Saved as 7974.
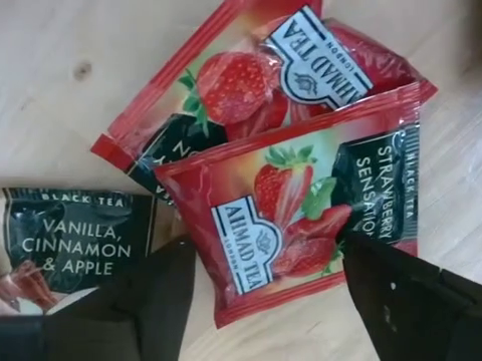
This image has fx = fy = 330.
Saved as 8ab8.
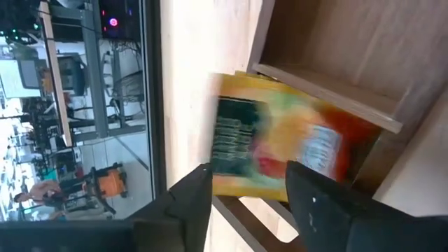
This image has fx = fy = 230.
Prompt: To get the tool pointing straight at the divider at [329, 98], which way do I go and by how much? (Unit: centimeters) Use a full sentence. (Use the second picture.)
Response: To aim the arm at the divider at [329, 98], jog it 2.9 centimeters right and 3.7 centimeters up.

